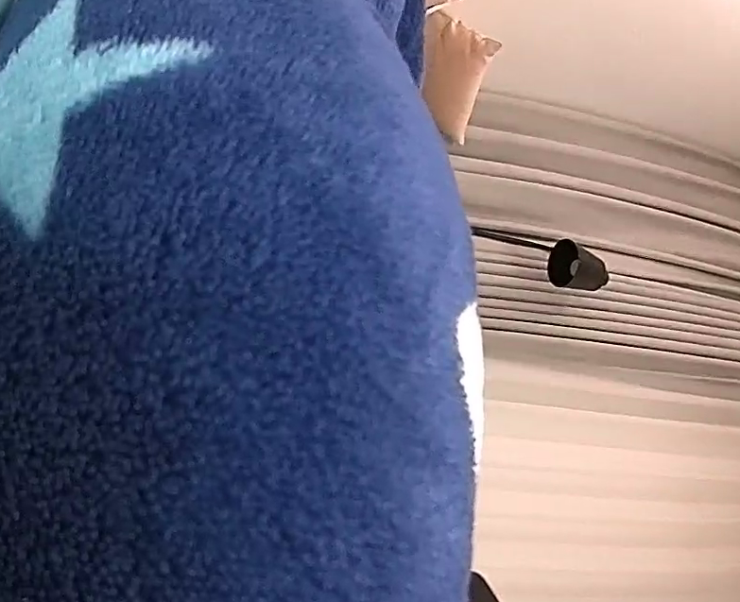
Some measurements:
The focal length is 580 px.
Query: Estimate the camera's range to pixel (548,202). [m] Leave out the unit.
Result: 1.68
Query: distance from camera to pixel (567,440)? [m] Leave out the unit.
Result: 1.44
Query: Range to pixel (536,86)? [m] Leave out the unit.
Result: 1.77
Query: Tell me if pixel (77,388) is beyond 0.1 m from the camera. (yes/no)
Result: No.
